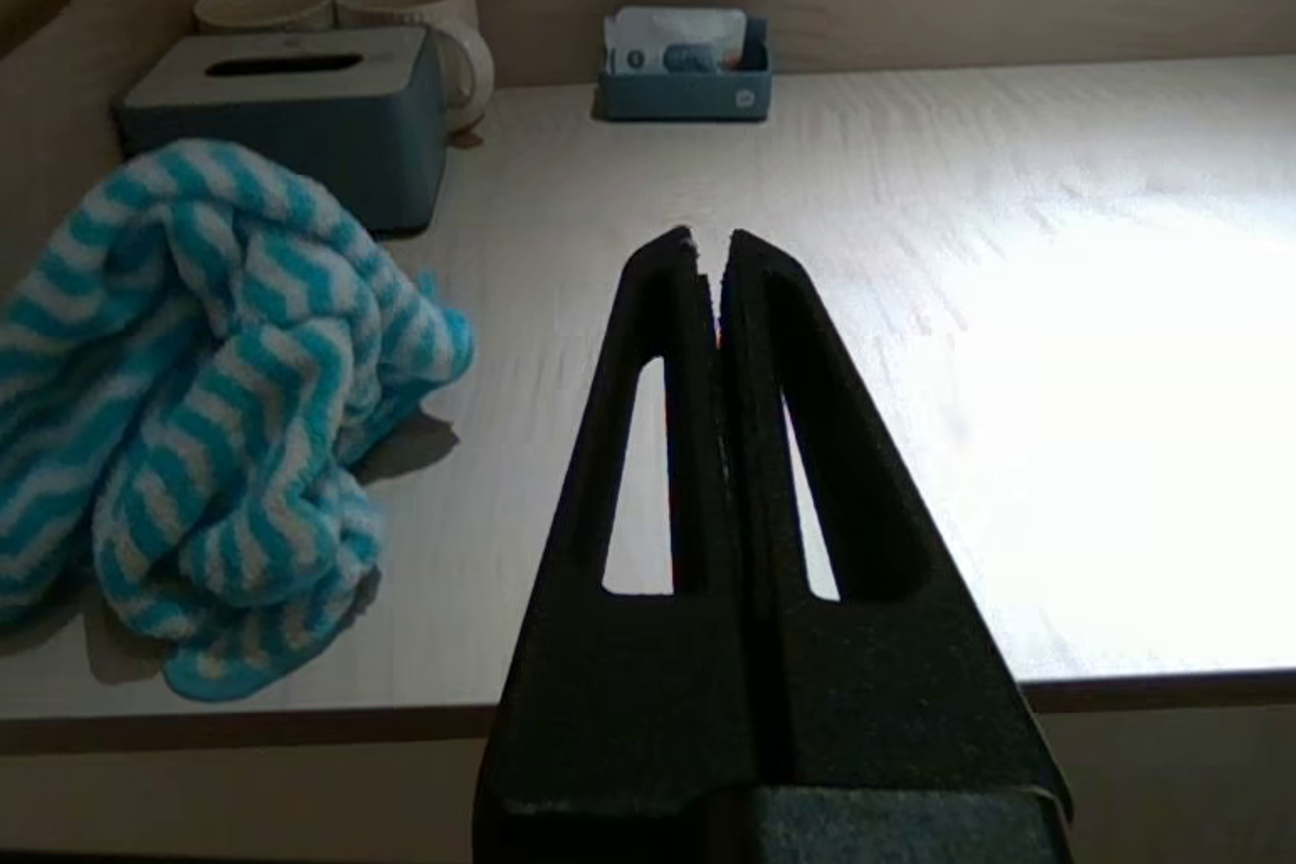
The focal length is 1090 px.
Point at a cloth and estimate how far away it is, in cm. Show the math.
Location: (207, 399)
Endpoints: (106, 604), (300, 175)
Span in pixels = √((300 - 106)² + (604 - 175)²) = 471 px
Physical span ≈ 16.1 cm
Distance from the camera = focal length · physical span / span in pixels = 1090 · 16.1 / 471 = 37.3 cm
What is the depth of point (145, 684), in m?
0.380
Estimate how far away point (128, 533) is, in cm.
36.2
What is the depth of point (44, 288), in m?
0.353
